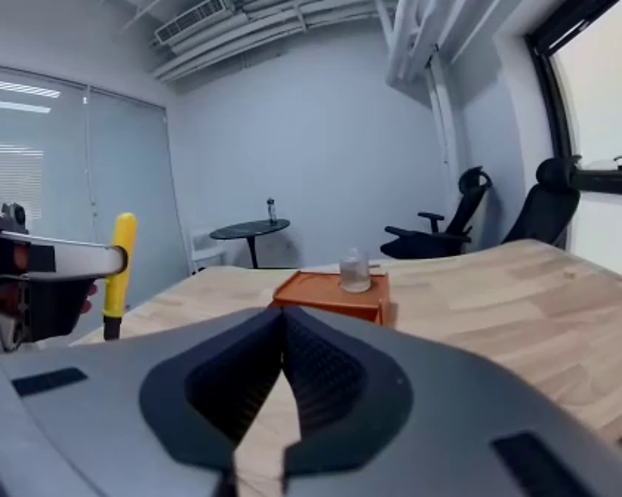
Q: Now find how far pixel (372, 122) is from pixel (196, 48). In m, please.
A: 2.12 metres.
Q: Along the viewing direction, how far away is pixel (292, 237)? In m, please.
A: 2.53 metres.
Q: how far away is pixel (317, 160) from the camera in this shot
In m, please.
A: 2.21 metres.
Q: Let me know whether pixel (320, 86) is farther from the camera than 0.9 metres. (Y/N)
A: Y.
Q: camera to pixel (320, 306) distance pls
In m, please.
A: 0.48 metres.
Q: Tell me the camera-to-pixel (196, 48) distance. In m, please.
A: 1.60 metres.
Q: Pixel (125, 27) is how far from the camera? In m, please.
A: 1.07 metres.
